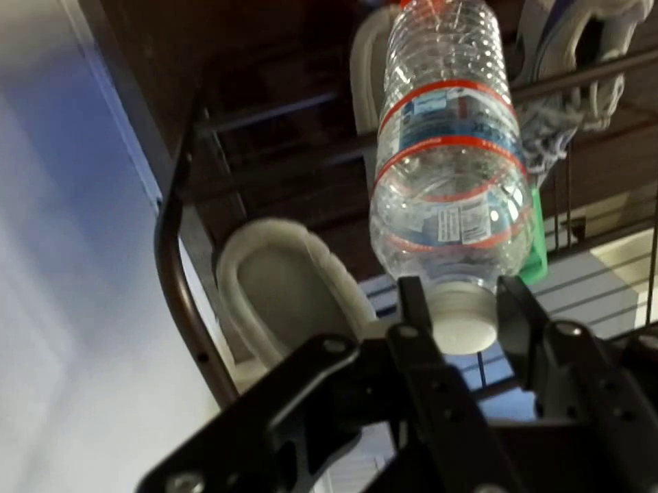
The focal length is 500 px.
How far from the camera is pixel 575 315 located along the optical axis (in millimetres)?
1427

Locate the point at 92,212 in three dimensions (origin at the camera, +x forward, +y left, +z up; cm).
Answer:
(101.0, 45.1, 6.5)

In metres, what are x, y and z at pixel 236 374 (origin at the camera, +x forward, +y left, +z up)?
(1.803, 0.321, -0.451)

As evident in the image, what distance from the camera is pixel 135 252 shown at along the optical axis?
118.1 cm

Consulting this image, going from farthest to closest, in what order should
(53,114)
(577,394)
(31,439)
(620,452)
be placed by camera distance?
1. (53,114)
2. (31,439)
3. (577,394)
4. (620,452)

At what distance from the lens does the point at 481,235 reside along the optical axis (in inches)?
7.07

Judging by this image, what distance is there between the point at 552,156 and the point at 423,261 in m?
0.391

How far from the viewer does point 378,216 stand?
0.202m

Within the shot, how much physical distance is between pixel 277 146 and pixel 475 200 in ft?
1.711

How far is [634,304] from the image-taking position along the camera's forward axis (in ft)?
3.769

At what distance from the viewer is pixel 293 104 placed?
47.4cm

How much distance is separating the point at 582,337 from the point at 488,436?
0.179 ft

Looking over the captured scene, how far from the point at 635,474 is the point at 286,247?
28.8 cm

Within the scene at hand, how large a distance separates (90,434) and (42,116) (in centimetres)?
54.9

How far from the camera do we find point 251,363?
1.839 meters

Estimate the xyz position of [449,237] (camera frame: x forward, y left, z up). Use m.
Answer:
(0.182, -0.044, 0.003)

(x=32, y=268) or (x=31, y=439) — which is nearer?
(x=31, y=439)

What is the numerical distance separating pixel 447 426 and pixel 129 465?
0.892 m

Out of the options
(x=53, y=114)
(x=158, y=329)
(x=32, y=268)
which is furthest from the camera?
(x=158, y=329)

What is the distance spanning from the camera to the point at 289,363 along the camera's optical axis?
0.114 meters

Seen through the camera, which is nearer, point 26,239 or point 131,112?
point 26,239

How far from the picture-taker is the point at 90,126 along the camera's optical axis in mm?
1146

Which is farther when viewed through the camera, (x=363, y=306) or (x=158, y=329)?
(x=158, y=329)
